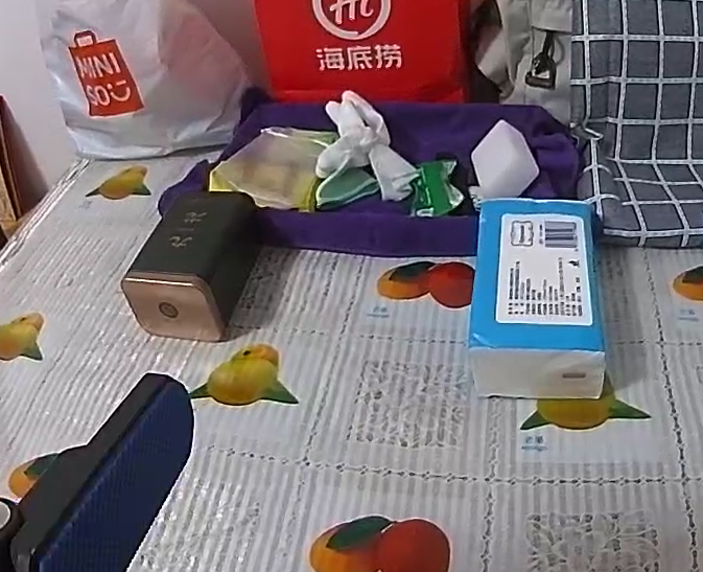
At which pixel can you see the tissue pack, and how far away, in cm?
(539, 295), 42.8 cm

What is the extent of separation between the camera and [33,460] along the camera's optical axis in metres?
0.45

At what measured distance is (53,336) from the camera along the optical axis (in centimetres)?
55.4

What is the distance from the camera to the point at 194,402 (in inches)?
18.96

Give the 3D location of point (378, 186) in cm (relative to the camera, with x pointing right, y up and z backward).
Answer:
(2.6, 9.7, -63.2)

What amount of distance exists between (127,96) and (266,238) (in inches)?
9.91

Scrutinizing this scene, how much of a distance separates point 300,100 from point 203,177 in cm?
17.8

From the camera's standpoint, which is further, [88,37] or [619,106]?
[88,37]

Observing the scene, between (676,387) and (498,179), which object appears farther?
(498,179)

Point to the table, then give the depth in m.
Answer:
(267, 530), 0.395 m

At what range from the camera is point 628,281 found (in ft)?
1.64

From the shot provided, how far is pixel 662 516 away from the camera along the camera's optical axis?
348 mm

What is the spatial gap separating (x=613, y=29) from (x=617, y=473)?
410 mm

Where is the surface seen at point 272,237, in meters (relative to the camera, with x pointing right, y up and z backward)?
(-0.074, 0.043, -0.595)

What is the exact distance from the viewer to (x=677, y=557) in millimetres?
325

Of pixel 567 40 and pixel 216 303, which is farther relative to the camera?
pixel 567 40

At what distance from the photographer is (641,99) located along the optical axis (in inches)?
22.41

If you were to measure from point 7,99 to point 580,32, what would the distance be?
36.08 inches

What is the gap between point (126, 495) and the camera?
0.308 feet
